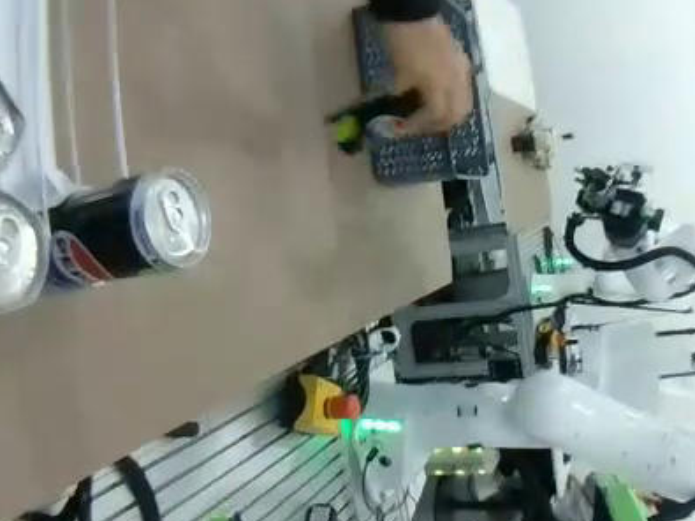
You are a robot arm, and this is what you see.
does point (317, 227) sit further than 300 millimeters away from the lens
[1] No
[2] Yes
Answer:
[2]
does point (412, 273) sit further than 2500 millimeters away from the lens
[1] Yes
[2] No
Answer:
[2]
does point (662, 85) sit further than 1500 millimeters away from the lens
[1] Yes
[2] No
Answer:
[1]
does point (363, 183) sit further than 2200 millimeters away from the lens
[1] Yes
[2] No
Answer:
[2]
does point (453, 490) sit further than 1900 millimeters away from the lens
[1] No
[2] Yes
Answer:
[2]
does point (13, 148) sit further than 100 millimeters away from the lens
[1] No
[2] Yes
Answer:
[2]
